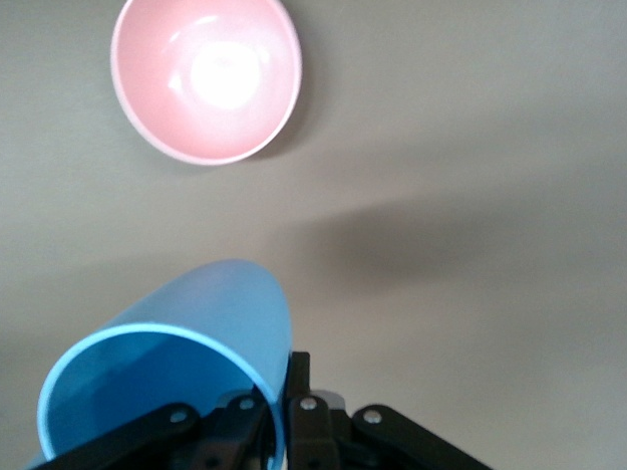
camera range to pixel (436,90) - 33 cm
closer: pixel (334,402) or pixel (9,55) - pixel (334,402)
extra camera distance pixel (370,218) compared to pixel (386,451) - 26 cm
